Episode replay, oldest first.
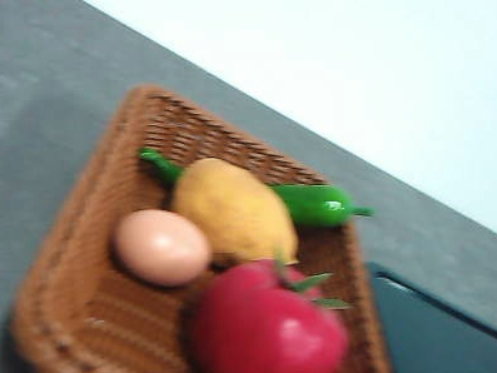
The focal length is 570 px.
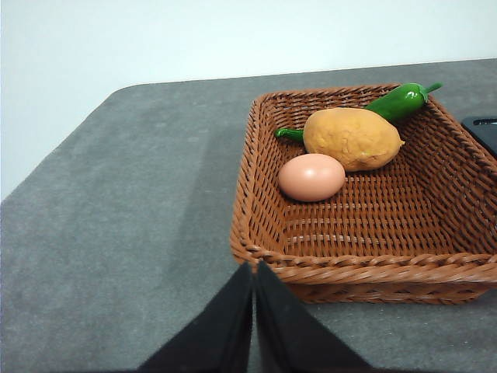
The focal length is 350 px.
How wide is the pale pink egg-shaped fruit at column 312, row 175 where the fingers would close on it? 4.2 centimeters
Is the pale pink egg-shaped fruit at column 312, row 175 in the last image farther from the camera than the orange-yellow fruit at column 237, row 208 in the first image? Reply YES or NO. NO
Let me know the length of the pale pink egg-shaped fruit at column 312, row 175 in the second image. 6.0 centimeters
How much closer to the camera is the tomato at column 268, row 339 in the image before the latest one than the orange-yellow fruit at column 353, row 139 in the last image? 5.8 centimeters
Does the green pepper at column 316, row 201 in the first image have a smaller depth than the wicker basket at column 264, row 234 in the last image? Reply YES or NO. NO
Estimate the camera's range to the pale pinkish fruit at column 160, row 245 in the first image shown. 32.5 centimeters
